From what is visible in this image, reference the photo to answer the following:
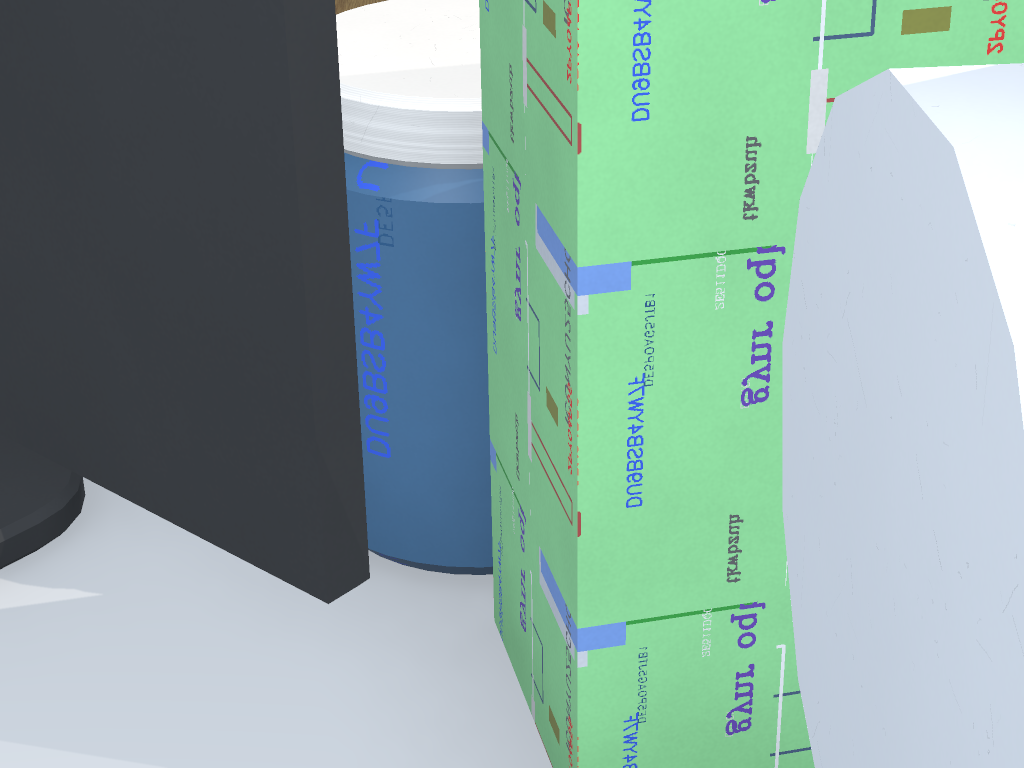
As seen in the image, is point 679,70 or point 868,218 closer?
point 868,218

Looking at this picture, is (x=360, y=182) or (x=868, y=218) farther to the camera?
(x=360, y=182)

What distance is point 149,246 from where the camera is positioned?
0.820 feet

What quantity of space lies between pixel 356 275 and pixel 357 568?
145mm

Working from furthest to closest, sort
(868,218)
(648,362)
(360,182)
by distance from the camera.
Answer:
1. (360,182)
2. (648,362)
3. (868,218)

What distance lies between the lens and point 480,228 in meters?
0.380

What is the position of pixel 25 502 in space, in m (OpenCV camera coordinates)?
(-0.112, 0.027, 0.437)

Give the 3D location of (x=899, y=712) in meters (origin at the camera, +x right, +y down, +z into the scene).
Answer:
(0.042, 0.035, 0.203)

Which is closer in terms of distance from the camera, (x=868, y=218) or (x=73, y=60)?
(x=868, y=218)

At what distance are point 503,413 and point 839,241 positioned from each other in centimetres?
15.7

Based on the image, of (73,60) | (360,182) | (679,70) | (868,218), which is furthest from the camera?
(360,182)

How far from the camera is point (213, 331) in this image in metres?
0.247

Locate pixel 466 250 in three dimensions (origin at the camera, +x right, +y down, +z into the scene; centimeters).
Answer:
(-0.9, -2.7, 38.2)

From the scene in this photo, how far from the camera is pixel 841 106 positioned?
215mm

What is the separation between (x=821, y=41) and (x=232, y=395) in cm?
10.6

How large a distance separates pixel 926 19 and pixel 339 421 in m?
0.115

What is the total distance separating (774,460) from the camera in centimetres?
32.1

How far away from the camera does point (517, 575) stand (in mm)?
376

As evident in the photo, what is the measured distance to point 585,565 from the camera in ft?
1.056

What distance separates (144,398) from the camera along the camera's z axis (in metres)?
0.264

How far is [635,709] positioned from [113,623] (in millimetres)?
131

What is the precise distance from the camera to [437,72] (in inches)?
15.22

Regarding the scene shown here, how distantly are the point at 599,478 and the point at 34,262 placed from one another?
0.099m
